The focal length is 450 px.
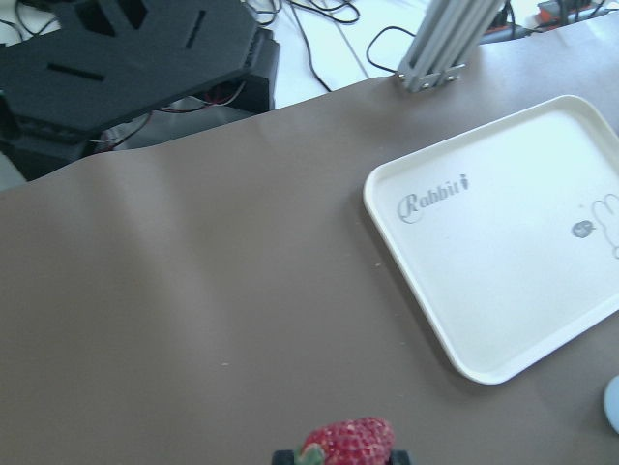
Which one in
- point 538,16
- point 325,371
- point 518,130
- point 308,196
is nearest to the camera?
point 325,371

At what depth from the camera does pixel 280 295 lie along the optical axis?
0.382 meters

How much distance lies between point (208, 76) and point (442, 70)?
0.787ft

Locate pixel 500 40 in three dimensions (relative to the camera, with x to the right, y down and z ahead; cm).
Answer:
(26.9, -27.5, 63.4)

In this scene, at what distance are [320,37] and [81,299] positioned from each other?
1.565 ft

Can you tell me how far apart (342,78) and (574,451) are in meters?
0.495

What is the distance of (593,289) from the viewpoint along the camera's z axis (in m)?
0.435

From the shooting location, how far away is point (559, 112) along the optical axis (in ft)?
1.679

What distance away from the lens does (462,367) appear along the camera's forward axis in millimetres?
374

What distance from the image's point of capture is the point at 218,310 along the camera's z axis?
1.212ft

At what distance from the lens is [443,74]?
1.571ft

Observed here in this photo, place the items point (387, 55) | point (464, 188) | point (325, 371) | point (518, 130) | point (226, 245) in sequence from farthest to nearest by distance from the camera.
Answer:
point (387, 55) → point (518, 130) → point (464, 188) → point (226, 245) → point (325, 371)

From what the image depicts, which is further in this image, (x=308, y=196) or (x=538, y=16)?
(x=538, y=16)

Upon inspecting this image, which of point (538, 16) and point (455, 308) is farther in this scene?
point (538, 16)

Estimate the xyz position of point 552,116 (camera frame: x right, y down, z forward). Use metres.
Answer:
(0.275, -0.134, 0.508)

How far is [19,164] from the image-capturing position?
0.415 metres

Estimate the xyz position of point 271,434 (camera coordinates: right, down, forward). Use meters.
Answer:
(-0.029, 0.151, 0.341)

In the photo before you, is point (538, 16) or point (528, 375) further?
point (538, 16)

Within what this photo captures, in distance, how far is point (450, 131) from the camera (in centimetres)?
47.7

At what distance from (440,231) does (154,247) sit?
0.262 m

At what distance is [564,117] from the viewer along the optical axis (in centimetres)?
51.0

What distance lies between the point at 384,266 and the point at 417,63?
0.211 metres

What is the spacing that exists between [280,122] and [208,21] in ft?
0.423
